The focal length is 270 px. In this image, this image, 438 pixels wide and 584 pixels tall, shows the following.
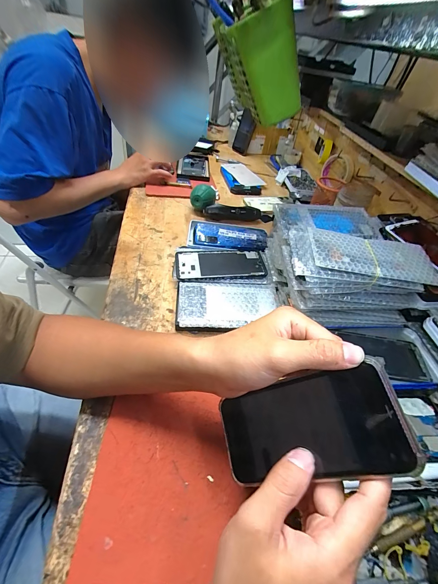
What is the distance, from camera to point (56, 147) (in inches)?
20.68

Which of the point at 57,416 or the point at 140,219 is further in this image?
the point at 140,219

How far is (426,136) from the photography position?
460 mm

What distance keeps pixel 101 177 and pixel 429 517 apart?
768 millimetres

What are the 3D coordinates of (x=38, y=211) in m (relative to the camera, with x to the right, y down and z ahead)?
(-0.369, -0.164, 0.543)

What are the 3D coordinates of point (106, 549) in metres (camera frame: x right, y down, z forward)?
(-0.096, 0.221, 0.228)

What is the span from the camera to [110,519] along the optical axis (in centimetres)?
24.2

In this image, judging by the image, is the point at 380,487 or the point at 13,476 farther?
the point at 13,476

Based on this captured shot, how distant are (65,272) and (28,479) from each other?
1.865 ft

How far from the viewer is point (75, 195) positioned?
576mm

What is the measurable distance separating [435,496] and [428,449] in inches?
1.83

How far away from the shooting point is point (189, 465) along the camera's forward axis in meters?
0.282

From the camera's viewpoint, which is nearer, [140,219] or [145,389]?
[145,389]

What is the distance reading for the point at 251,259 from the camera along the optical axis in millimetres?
494

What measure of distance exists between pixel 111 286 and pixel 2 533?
0.342 metres

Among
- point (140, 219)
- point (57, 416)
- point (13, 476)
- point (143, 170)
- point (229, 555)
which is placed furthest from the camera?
point (143, 170)

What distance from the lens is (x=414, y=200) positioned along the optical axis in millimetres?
495

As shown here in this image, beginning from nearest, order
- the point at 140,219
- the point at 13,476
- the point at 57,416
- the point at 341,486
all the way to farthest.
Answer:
the point at 341,486
the point at 13,476
the point at 57,416
the point at 140,219

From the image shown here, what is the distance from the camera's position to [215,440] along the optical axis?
0.302 meters

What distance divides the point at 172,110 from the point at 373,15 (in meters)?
0.781

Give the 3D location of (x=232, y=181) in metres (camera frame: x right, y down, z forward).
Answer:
(0.040, -0.323, 0.777)

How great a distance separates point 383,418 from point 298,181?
76.0 cm

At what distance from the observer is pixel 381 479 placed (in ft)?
0.577
